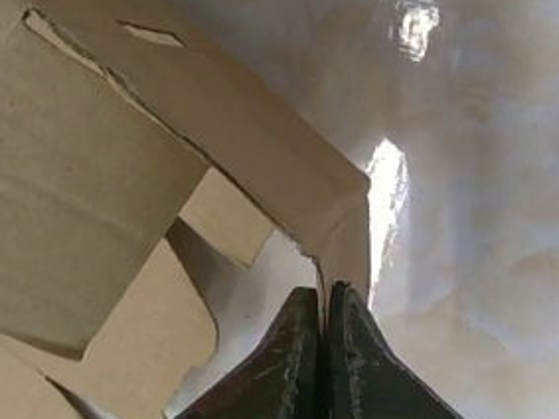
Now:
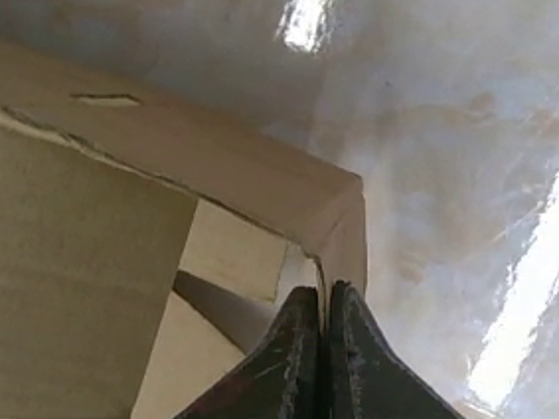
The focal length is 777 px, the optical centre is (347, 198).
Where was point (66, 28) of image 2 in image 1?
out of view
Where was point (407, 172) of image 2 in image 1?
[459, 5]
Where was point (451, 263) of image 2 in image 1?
[515, 100]
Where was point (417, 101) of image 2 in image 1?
out of view
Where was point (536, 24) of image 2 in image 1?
out of view
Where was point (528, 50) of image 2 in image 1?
out of view
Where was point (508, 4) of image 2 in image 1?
out of view
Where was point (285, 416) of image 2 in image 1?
on the gripper
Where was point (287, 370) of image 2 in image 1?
on the gripper
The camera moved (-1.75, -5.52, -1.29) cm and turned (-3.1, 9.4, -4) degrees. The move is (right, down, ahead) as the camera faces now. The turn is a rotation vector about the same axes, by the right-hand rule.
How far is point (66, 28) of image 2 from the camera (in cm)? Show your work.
In image 1: out of view, so can't triangulate
Depth: about 22.3 cm
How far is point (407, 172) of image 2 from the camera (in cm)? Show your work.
In image 1: (459, 5)
Lens distortion: small
Without the rotation = (459, 5) rotated by (3.1, -9.4, 4) degrees = (346, -34)
Shift in y = -34 - 172 = -206 px
Pixels from centre = -34 - 198 = -232 px
Depth = (focal length * move down - pixels from centre * move ahead) / shift = (777 * (-5.52) - (-232) * (-1.29)) / (-206) = (-4289.04 - 299.28) / (-206) = -4588.32 / (-206) = 22.3 cm
